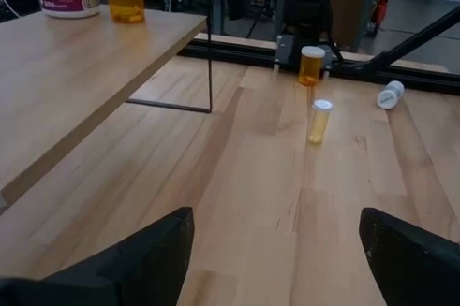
Query: Relative to the gripper, how far over to the left or right is the orange vial at (x=132, y=17)?
Result: 155 millimeters left
Query: In the wrist camera's image, what's the vertical gap between the orange vial at (x=132, y=17) and the gripper's pointing direction?
Result: 106 millimeters up
Query: Give the along-axis distance from the fingertip plane to the orange vial at (x=132, y=17).
Result: 301 millimeters
